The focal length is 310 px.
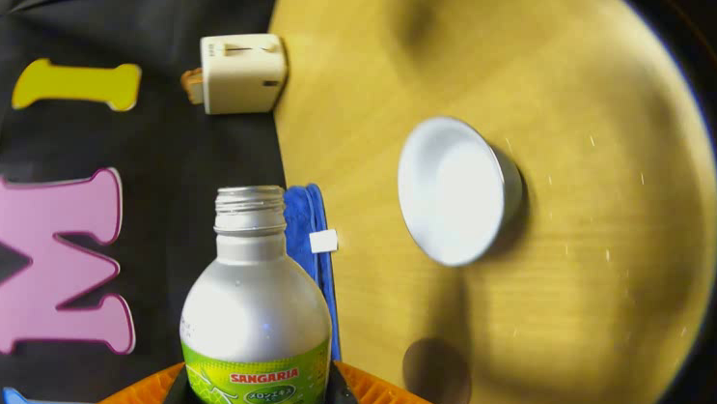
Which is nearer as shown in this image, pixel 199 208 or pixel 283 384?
pixel 283 384

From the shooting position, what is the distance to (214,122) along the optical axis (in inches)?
19.87

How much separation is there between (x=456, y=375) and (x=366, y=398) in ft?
0.429

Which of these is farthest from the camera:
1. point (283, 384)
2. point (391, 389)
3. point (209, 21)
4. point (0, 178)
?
point (209, 21)

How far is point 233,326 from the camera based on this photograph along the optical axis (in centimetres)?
8.0

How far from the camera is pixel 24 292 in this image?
0.239 meters

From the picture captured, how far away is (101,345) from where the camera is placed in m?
0.292

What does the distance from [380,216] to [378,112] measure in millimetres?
107

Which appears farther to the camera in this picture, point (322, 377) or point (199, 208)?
point (199, 208)

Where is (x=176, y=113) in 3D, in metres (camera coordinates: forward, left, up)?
(0.471, 0.316, 0.194)

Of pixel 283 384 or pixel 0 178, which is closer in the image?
pixel 283 384

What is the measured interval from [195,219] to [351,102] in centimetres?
31.9

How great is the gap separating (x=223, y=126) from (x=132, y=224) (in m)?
0.261

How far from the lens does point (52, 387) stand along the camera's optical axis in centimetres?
21.1

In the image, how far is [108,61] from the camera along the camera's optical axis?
0.422 meters

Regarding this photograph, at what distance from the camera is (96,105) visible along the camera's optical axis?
0.389 meters

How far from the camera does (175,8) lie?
448 millimetres

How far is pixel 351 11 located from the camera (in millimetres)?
277

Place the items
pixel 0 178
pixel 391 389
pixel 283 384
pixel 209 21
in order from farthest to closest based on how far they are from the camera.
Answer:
pixel 209 21 → pixel 0 178 → pixel 391 389 → pixel 283 384

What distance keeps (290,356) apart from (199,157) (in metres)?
0.482

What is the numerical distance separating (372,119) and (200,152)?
339 mm

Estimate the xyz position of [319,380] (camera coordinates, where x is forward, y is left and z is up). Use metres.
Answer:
(0.095, 0.009, -0.073)

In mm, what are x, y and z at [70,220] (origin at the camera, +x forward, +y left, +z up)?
(320, 433, -23)
